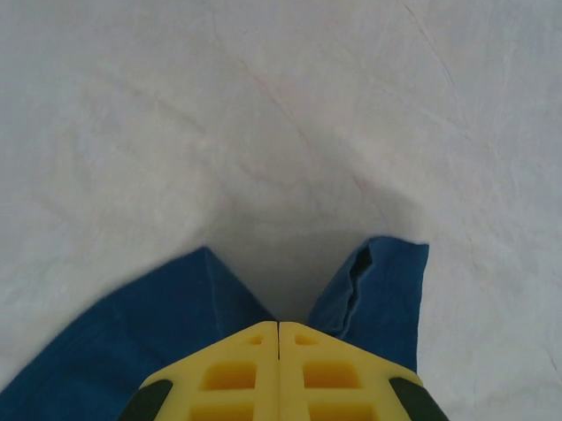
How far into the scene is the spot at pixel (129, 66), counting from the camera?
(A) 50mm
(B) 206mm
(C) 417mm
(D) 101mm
(B) 206mm
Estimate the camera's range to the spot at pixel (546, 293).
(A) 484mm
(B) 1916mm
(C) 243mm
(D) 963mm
(C) 243mm
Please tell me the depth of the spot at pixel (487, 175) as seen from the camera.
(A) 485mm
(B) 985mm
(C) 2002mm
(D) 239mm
(D) 239mm
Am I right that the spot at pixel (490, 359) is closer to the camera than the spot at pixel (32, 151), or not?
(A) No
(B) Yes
(A) No
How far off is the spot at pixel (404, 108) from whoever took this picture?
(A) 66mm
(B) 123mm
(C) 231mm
(C) 231mm
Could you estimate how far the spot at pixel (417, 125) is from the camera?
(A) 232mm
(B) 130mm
(A) 232mm
